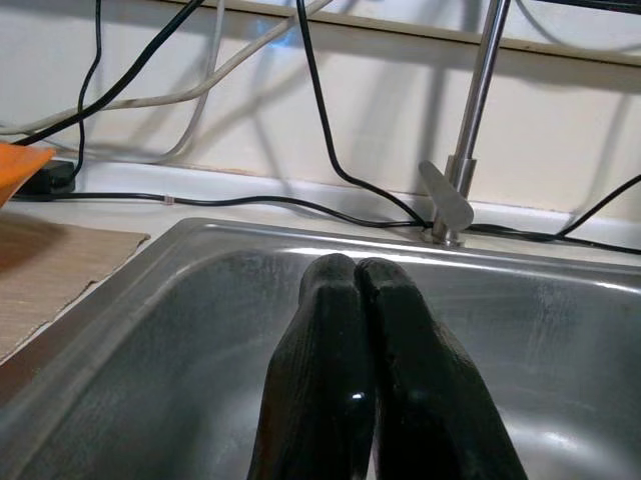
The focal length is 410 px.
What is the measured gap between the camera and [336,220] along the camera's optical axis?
430mm

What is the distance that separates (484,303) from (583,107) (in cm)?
24.1

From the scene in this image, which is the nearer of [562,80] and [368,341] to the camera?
[368,341]

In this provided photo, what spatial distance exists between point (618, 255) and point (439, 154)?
0.227m

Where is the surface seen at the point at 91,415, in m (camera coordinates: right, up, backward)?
(-0.095, -0.075, -0.168)

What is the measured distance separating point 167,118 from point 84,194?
112 mm

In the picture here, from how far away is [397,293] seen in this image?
2.99 inches

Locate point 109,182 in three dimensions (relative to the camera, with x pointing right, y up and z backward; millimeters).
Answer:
(-218, 56, -417)

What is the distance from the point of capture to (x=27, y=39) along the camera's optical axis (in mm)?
393

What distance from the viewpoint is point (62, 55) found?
0.397 metres

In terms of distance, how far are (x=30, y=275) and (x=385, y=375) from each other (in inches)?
9.96

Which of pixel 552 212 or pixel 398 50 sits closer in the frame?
pixel 398 50

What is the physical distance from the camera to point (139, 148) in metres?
0.429

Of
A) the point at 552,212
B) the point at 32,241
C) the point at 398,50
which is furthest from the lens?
the point at 552,212

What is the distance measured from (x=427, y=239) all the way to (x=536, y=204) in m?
0.154

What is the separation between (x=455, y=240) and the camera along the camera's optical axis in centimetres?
38.7

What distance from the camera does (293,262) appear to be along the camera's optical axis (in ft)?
1.151

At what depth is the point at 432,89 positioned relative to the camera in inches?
16.43

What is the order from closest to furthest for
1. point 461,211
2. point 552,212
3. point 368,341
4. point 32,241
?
point 368,341
point 32,241
point 461,211
point 552,212

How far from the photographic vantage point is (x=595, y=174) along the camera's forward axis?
17.61 inches

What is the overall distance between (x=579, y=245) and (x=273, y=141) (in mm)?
360

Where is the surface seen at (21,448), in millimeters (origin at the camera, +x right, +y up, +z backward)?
(-96, -68, -130)

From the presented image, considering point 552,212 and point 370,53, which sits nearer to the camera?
point 370,53
